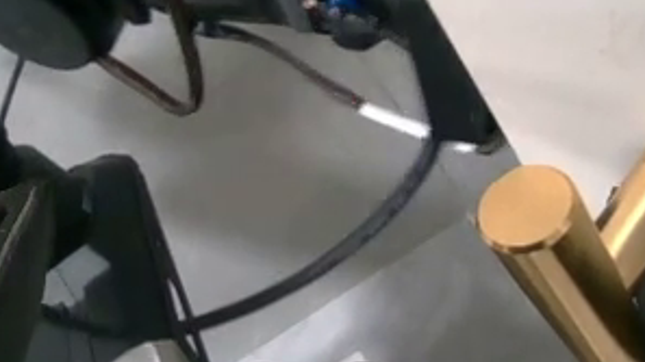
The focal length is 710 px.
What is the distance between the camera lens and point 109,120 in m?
0.697

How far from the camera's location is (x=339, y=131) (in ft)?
2.438

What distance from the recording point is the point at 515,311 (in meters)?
0.835

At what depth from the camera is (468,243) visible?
89.4 centimetres

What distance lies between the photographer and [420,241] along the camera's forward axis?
0.889m

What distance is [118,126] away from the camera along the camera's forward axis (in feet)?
2.293

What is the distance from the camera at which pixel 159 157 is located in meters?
0.734

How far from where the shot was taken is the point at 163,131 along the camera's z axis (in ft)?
2.325

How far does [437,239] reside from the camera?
89.5 cm
